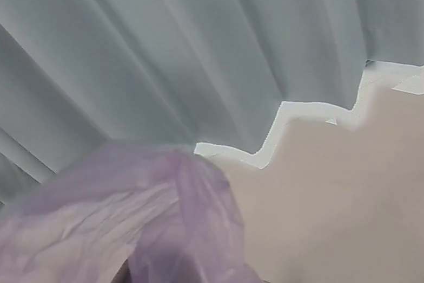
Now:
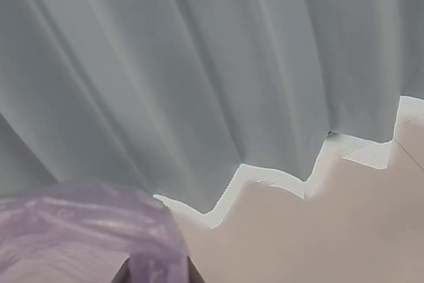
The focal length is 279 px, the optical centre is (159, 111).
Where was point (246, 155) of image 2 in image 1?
[287, 91]
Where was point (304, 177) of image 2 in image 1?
[349, 106]
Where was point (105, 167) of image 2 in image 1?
[148, 116]
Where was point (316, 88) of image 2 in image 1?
[353, 13]
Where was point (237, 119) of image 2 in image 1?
[277, 53]
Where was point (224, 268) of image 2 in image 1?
[280, 205]
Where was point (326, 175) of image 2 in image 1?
[370, 104]
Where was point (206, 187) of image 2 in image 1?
[253, 126]
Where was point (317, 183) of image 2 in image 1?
[362, 112]
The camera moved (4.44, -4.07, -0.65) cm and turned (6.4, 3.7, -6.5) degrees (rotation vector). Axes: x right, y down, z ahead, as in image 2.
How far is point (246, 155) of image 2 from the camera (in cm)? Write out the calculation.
In image 1: (287, 91)
Lens distortion: too large to triangulate
Estimated depth ≈ 52.8 cm
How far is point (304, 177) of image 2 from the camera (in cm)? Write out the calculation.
In image 1: (349, 106)
Lens distortion: too large to triangulate
Estimated depth ≈ 48.1 cm
